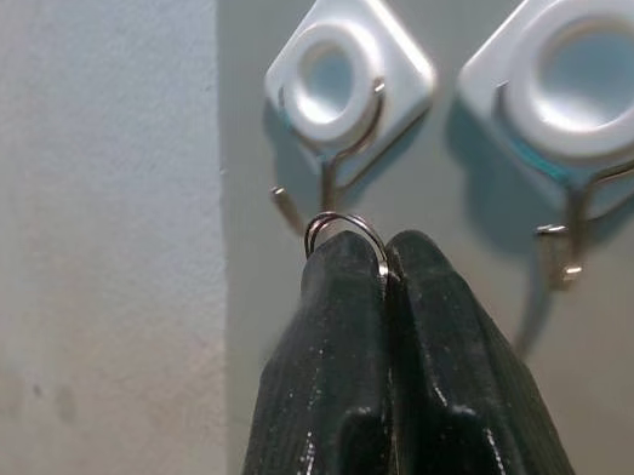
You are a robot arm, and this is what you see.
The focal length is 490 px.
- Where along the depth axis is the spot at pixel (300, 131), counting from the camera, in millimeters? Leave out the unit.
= 137
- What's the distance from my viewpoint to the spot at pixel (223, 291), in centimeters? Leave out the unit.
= 18.5
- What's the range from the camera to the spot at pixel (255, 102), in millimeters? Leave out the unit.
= 156
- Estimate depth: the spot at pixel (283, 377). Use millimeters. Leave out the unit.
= 62
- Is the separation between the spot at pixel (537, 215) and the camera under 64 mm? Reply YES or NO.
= NO
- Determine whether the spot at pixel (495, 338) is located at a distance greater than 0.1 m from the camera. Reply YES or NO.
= NO
